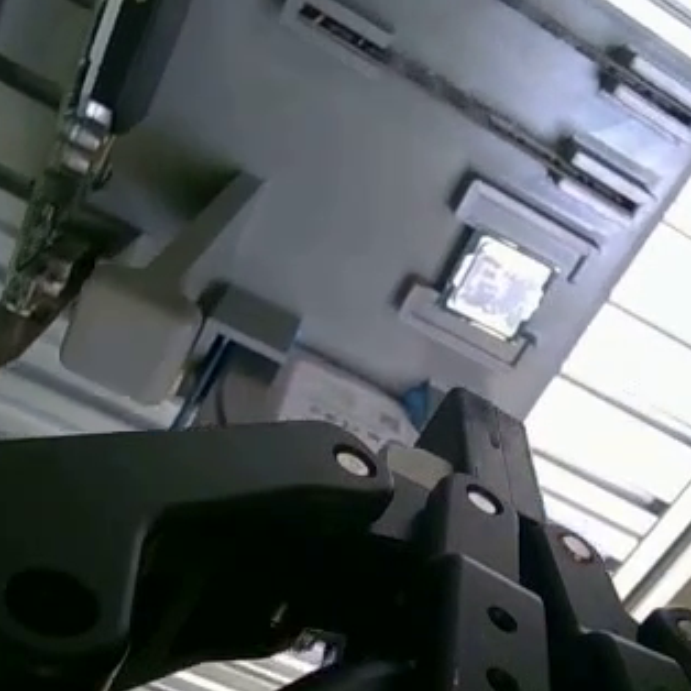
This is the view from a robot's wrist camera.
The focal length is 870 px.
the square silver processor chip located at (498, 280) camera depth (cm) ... 34.2
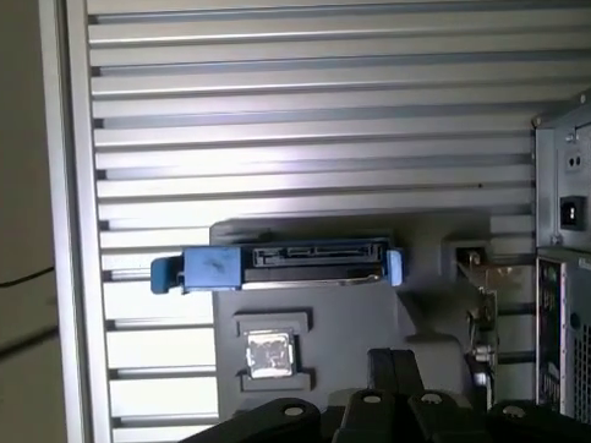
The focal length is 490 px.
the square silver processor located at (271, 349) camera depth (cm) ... 36.3
